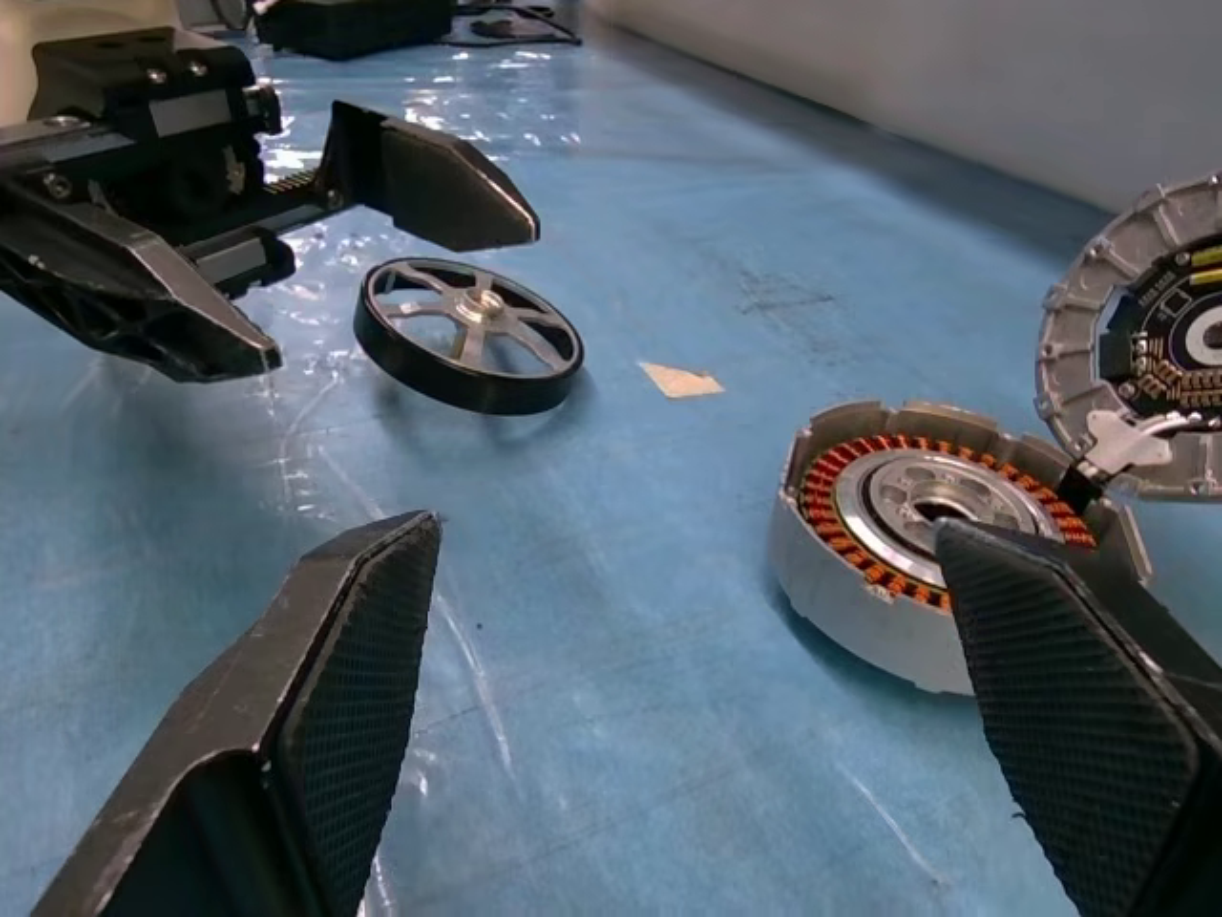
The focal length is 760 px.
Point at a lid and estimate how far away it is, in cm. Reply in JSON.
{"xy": [1131, 333], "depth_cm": 19.0}
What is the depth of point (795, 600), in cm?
18.8
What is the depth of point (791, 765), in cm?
16.3
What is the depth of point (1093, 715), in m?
0.071
